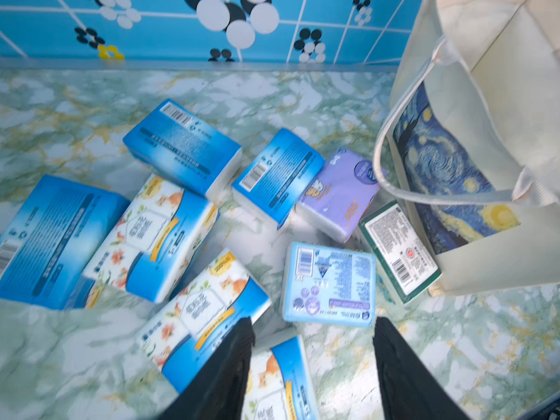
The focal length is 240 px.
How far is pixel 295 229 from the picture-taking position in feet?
1.364

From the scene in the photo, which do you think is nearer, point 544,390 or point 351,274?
point 351,274

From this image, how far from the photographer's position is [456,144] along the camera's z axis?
0.293 m

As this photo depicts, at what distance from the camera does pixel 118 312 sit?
354 millimetres

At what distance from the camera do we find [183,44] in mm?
471

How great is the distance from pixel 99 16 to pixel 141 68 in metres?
0.081

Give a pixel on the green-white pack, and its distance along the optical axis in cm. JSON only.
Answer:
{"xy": [398, 251], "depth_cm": 37.2}

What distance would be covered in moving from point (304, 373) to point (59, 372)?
11.68 inches

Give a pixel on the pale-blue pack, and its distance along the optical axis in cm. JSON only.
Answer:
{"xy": [329, 284], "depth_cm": 34.3}

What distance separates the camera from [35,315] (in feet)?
1.126

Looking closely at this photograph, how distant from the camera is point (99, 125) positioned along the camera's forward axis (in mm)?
420

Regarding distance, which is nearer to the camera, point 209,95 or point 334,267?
point 334,267

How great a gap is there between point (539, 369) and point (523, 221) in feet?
1.247

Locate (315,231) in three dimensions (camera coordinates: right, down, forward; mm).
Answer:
(68, 34, 419)

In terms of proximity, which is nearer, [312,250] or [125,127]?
[312,250]

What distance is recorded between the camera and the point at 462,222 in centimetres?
32.2

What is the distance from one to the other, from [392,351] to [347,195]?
12.33 inches

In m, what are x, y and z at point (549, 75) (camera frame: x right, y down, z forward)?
(0.360, -0.168, 0.261)

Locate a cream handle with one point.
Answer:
(434,198)

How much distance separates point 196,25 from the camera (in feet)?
1.453
